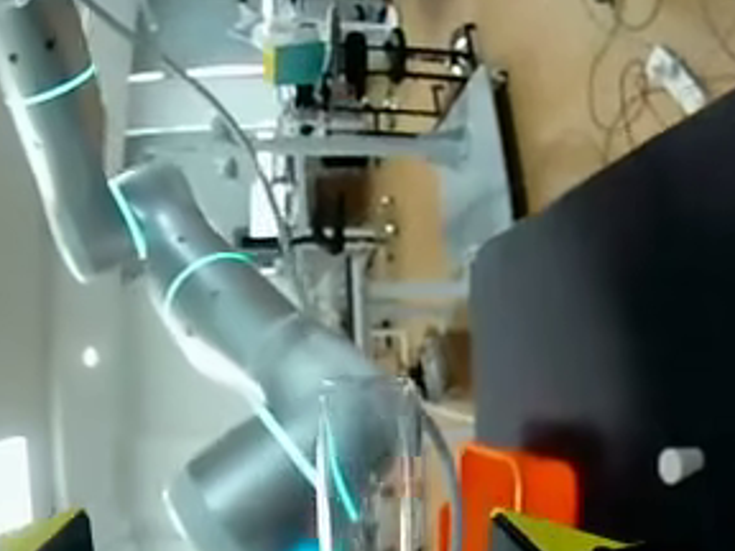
The point at column 225, row 19 lies at roughly 5.73 meters from the camera.
The camera depth at the point at column 514, row 59 is 2.12 meters.
The point at column 595, row 1 has a depth from the camera of 1.48 meters.
The distance from the camera to the point at column 366, row 167 is 5.27 meters.
